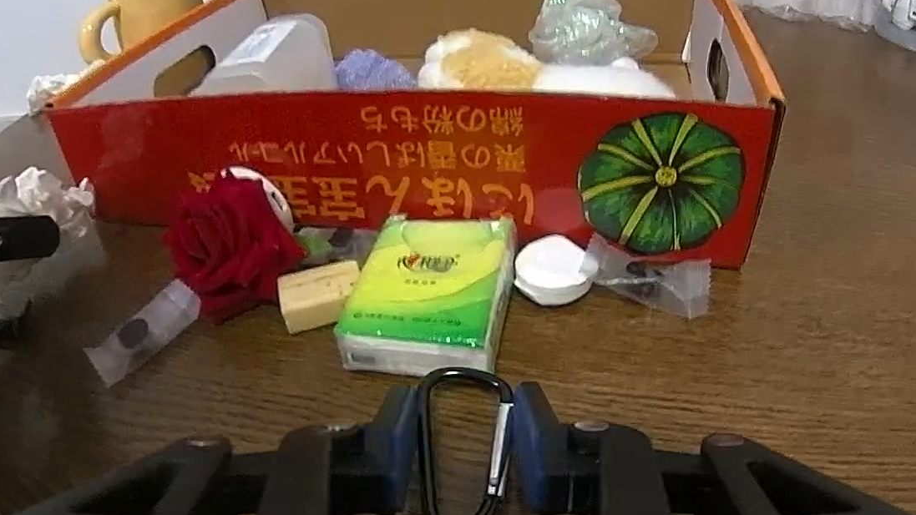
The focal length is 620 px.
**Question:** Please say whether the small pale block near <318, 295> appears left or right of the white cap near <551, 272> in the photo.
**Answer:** left

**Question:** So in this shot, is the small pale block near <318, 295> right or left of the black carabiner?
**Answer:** left

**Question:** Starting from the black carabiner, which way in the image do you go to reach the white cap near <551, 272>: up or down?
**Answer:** up

